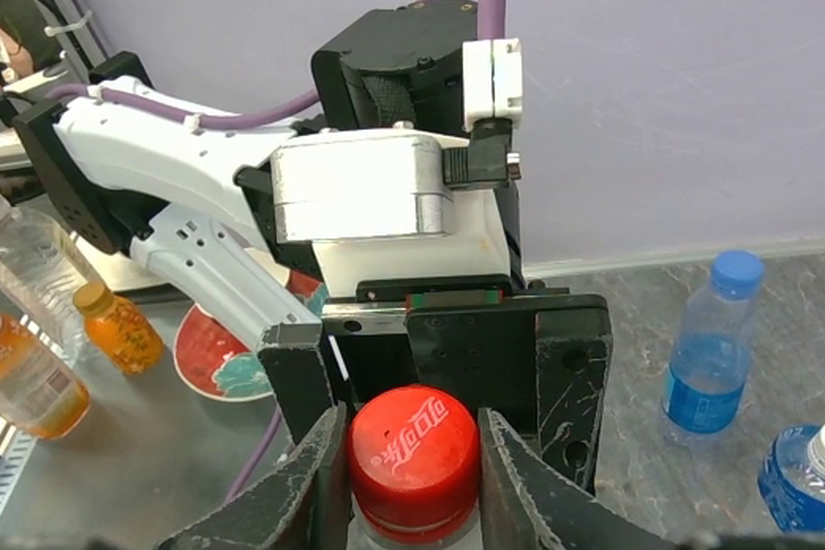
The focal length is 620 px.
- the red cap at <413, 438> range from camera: 0.13 metres
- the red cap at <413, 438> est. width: 0.02 metres
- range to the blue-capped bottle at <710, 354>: 0.48 metres
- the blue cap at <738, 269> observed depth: 0.42 metres
